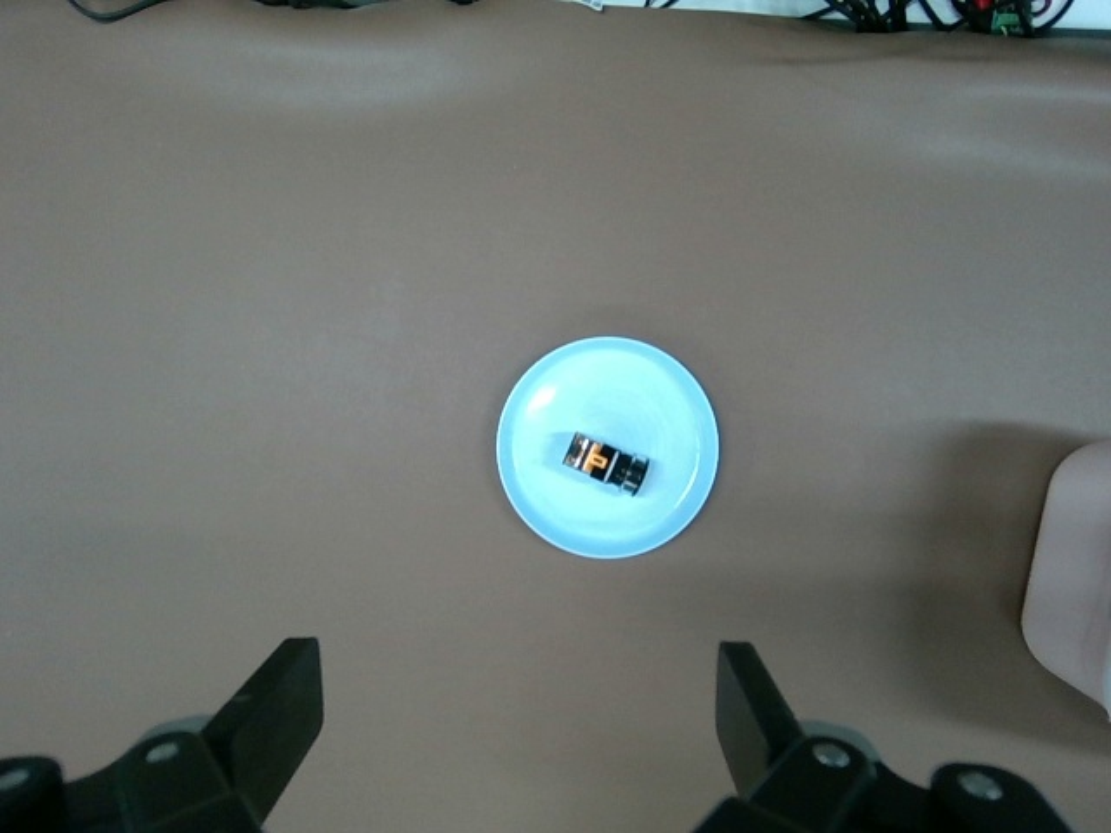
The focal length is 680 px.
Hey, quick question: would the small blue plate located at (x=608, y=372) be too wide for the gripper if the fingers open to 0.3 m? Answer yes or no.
no
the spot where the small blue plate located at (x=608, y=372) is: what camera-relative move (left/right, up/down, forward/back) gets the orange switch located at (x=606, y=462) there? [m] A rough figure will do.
right: 0.00 m, up: 0.08 m, forward: 0.03 m
